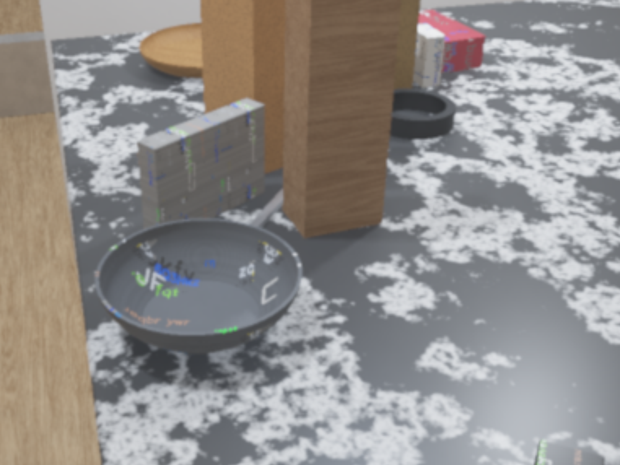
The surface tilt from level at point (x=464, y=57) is 90 degrees.
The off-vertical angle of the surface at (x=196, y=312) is 90 degrees.
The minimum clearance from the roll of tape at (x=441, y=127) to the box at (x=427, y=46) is 2.6 in.
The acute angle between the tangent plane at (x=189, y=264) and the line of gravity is 46 degrees.
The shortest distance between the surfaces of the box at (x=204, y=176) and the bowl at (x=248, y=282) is 1.6 in.
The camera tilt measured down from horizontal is 31 degrees.
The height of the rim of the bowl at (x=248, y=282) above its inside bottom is 1.6 in.
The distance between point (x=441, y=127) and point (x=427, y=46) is 6.2 in.
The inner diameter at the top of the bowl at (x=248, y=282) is 6.0 in.
